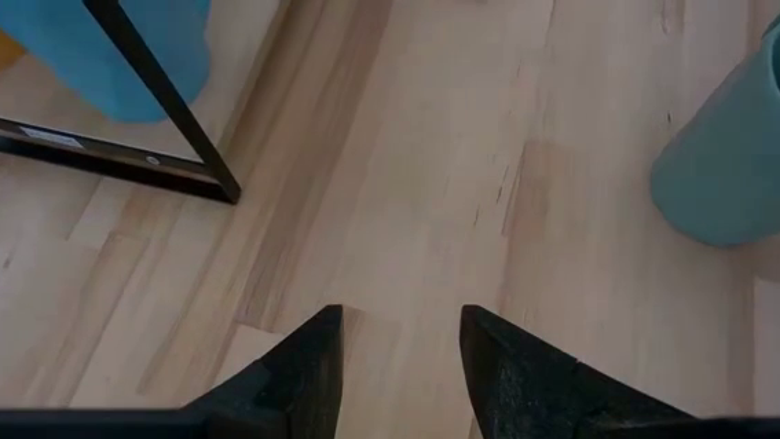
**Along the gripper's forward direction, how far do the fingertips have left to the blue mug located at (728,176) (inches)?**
4.6 inches

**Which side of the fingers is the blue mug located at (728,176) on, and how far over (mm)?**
163 millimetres right

